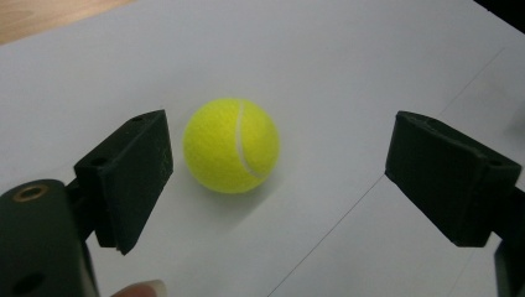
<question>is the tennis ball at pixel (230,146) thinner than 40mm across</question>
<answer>no</answer>
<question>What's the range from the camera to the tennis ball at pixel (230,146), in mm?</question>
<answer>about 159mm</answer>
